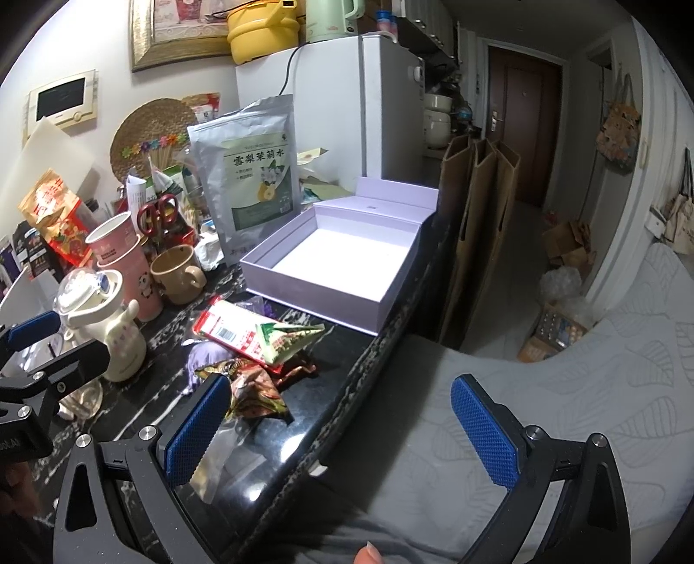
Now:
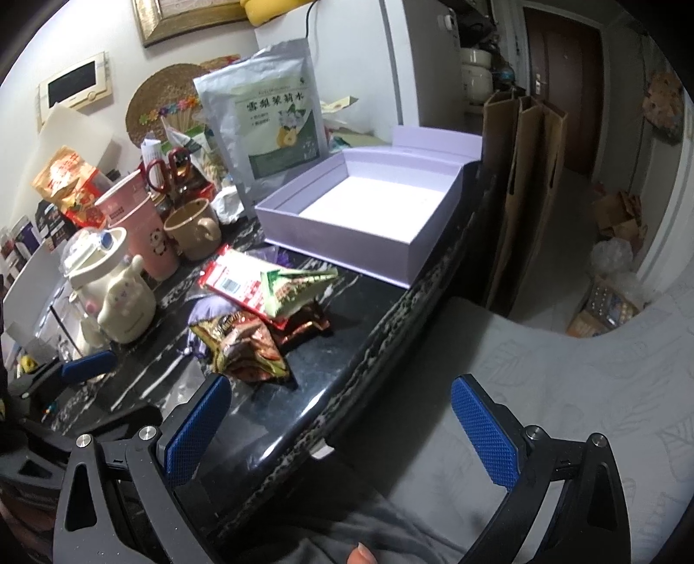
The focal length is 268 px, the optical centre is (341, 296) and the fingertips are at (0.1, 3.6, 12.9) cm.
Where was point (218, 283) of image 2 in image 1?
[214, 332]
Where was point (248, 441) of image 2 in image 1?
[255, 467]
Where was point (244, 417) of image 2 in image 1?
[249, 447]
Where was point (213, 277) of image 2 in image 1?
[207, 325]
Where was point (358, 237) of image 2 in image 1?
[336, 295]
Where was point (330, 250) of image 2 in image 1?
[310, 304]
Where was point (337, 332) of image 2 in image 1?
[321, 373]
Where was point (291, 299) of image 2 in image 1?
[286, 349]
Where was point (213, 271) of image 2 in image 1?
[207, 320]
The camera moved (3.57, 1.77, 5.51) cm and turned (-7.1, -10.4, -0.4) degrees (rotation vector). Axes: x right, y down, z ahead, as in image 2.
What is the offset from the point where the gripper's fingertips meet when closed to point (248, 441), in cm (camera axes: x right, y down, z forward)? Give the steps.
Same point in image 1: (255, 467)
Lens distortion: large, but it has little effect on this depth
With the camera's turn undone = (255, 467) rotated by (7.1, 10.4, 0.4) degrees = (309, 418)
Shift in x = 309 - 248 = 61 px
Pixels from centre = 309 - 341 = -32 px
Depth = (focal length * move right - pixels from centre * move ahead) / shift = (268 * 3.57 - (-32) * 5.51) / 61 = (956.76 - (-176.32)) / 61 = 1133.08 / 61 = 18.6 cm
Right of the camera ~ -7.6 cm
Down from the camera ~ 11.9 cm
Offset = (right, down, depth) - fingertips = (-7.6, 11.9, 18.6) - (0.1, 3.6, 12.9) = (-7.7, 8.3, 5.7) cm
Between the fingers? no
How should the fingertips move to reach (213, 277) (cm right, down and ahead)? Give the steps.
Same point in image 1: (207, 325)
Lens distortion: small
With the camera's turn undone = (207, 325) rotated by (7.1, 10.4, 0.4) degrees = (264, 290)
Shift in x = 264 - 213 = 51 px
Pixels from centre = 264 - 341 = -77 px
Depth = (focal length * move right - pixels from centre * move ahead) / shift = (268 * 3.57 - (-77) * 5.51) / 51 = (956.76 - (-424.27)) / 51 = 1381.03 / 51 = 27.1 cm
Right of the camera ~ -14.2 cm
Down from the camera ~ -2.1 cm
Offset = (right, down, depth) - fingertips = (-14.2, -2.1, 27.1) - (0.1, 3.6, 12.9) = (-14.3, -5.7, 14.2) cm
Between the fingers? no
